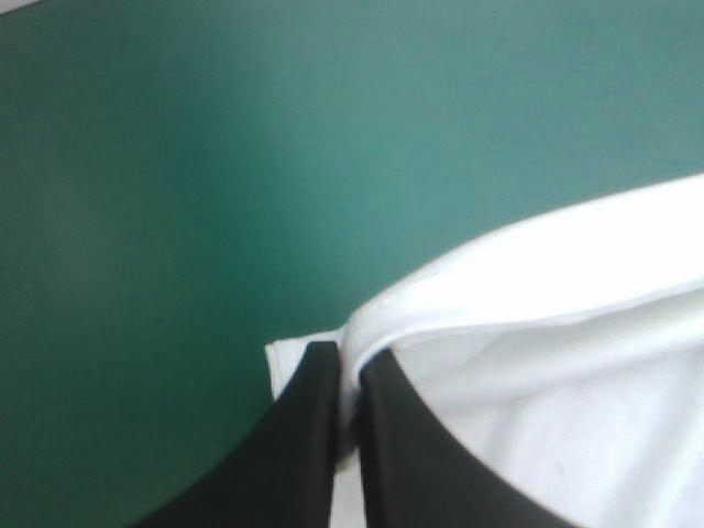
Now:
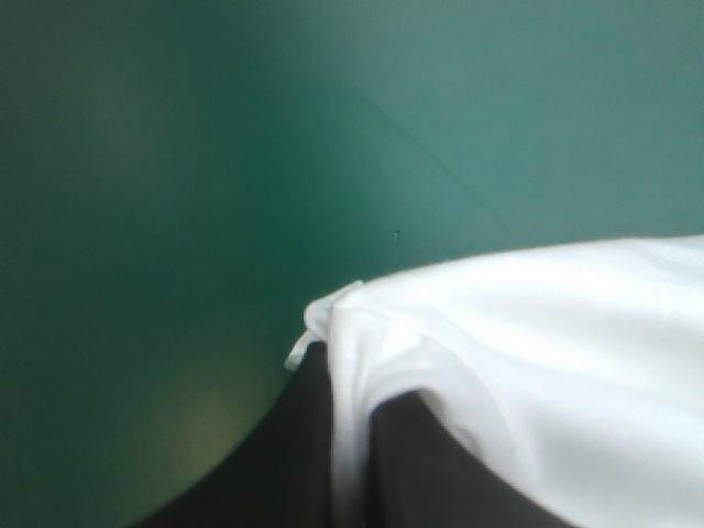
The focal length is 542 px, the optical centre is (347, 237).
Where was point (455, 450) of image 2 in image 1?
on the gripper
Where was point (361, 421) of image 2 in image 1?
moved
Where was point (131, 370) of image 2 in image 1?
out of view
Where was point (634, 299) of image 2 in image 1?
out of view
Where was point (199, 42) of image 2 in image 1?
[86, 393]
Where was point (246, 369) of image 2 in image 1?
out of view
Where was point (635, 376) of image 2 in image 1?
out of view
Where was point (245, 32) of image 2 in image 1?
[141, 380]
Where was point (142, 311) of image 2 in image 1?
out of view
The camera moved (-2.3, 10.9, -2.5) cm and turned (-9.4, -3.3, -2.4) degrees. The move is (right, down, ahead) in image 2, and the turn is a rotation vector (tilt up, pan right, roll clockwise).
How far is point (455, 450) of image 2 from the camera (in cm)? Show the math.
Match in image 1: it moves with the camera, so can't triangulate
Estimated depth: about 7.6 cm
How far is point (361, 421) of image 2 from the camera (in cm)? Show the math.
Match in image 1: it moved, so can't triangulate
Estimated depth: about 9.4 cm
